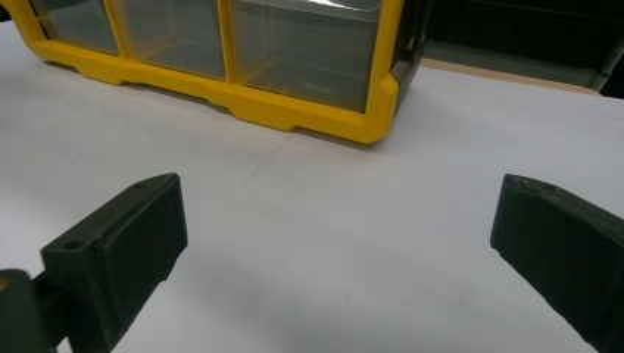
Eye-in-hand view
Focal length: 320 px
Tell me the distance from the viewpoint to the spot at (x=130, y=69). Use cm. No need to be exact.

30

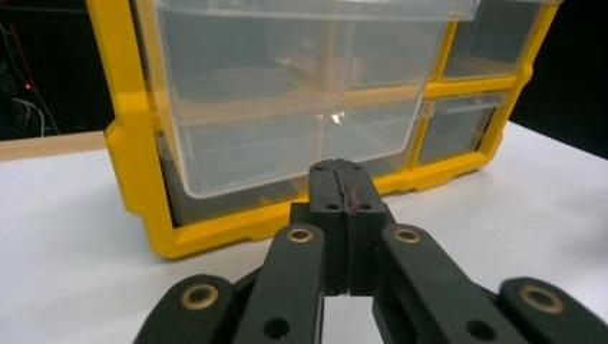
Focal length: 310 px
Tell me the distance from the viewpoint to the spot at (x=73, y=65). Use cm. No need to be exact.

144

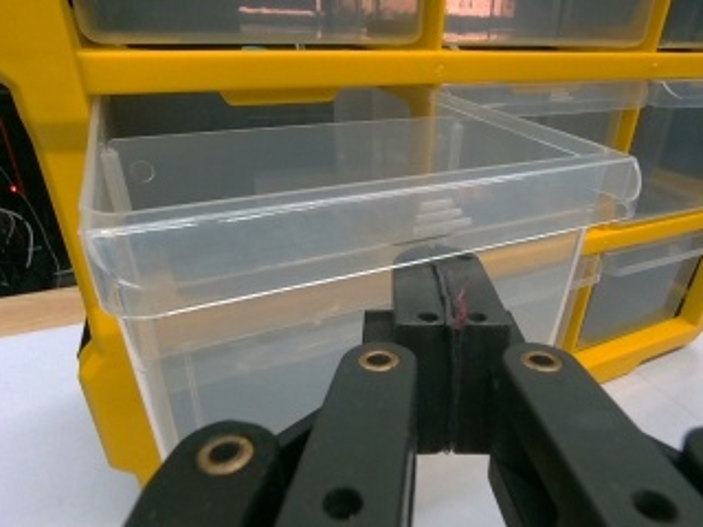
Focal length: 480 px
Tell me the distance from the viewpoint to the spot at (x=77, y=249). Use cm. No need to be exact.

16

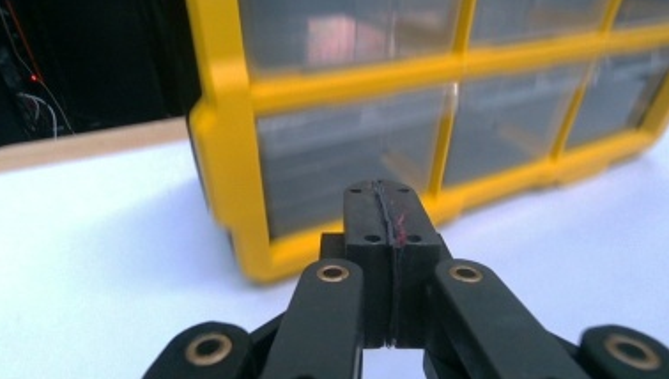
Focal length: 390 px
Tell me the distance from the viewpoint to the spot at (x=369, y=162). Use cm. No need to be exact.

23

